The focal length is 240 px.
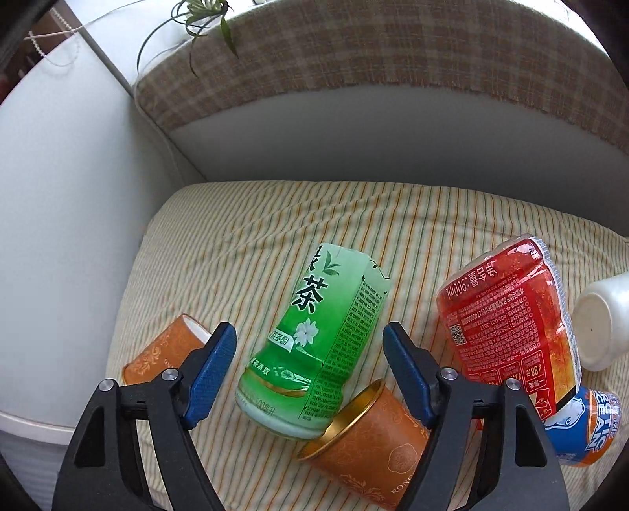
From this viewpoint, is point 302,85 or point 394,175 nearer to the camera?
point 302,85

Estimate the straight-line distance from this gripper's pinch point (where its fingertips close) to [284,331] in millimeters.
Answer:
17

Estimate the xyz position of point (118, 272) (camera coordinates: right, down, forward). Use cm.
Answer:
(-34.4, 2.0, 33.4)

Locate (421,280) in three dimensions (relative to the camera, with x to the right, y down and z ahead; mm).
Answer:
(86, 15, 174)

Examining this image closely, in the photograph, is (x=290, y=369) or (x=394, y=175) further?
(x=394, y=175)

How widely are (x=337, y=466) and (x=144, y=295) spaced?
0.303 meters

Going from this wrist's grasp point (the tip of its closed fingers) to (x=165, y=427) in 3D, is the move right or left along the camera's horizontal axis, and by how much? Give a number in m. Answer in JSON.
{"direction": "left", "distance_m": 0.041}

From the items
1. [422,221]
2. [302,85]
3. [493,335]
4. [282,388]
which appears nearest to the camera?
[493,335]

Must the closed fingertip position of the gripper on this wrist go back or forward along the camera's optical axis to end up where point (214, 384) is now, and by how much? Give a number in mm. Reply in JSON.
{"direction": "back", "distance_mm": 47}

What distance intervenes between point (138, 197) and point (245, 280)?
1.024 ft

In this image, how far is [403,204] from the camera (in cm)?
20.5

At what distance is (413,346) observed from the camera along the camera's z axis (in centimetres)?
9.0

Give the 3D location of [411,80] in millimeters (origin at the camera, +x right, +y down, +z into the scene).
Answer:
(109, -194, 188)

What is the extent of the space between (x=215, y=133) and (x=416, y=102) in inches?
12.23

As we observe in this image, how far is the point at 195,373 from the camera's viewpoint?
7.3cm

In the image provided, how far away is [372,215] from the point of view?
20.9cm

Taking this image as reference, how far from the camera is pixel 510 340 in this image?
78 millimetres

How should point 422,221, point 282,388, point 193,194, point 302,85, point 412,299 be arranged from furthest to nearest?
point 193,194 → point 302,85 → point 422,221 → point 412,299 → point 282,388

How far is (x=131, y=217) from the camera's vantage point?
345 millimetres

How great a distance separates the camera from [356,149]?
12.14 inches

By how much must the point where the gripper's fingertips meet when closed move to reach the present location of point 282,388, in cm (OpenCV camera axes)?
(-1.5, 3.0, -1.6)

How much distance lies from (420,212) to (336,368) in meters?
0.149

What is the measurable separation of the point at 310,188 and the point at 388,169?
5.83 inches

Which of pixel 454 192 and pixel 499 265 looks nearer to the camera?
pixel 499 265

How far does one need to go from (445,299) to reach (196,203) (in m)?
0.318

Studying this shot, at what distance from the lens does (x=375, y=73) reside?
0.197 m

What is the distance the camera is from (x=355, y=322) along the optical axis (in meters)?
0.134
